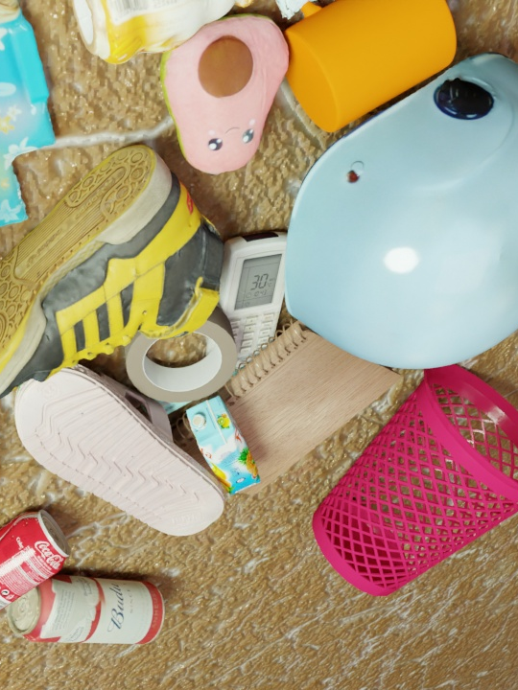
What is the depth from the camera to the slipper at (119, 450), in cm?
77.9
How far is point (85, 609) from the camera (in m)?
0.889
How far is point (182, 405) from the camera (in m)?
0.807
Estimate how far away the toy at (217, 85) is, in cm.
60.9
